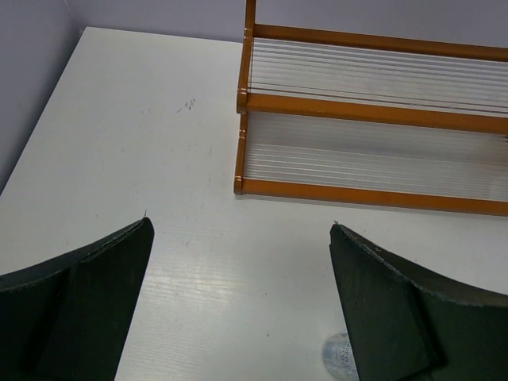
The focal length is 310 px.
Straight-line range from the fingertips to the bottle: 324 millimetres.
